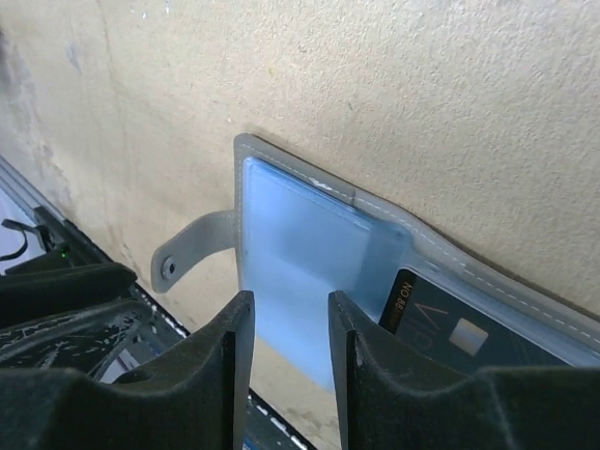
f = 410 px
The horizontal offset in the image from the tool tip to the black credit card located at [443, 327] is five centimetres right.
